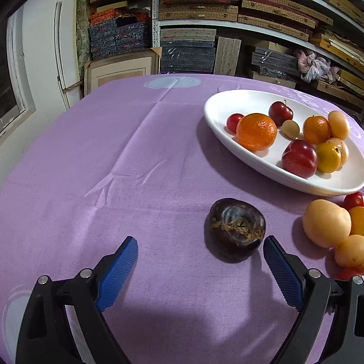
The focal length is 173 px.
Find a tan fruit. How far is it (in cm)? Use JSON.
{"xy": [327, 223], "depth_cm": 10.6}
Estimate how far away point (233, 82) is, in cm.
44.7
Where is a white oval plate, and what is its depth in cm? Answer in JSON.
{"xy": [245, 98], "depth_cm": 27.3}
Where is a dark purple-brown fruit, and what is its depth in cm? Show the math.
Position in the image: (235, 228)
Edge pixels: (207, 218), (263, 237)
Size in pixels = sqrt((263 - 207)**2 + (237 - 218)**2) = 59 px
Real size ~ 4.3 cm
Distance = focal length * real size / size in pixels = 173 * 4.3 / 59 = 12.6 cm
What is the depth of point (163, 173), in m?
0.175
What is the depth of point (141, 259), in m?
0.118
